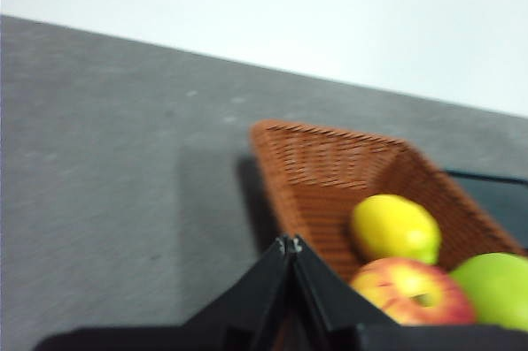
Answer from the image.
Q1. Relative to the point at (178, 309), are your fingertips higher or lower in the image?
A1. Higher

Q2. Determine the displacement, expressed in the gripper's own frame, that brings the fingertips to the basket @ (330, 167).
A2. Right: 43mm, down: 79mm and forward: 289mm

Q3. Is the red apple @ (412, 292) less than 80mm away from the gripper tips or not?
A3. No

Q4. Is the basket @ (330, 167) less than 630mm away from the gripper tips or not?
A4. Yes

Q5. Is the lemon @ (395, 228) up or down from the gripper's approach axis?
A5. Down

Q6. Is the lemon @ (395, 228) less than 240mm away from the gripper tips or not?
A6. Yes

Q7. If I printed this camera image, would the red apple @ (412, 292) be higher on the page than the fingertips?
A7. No

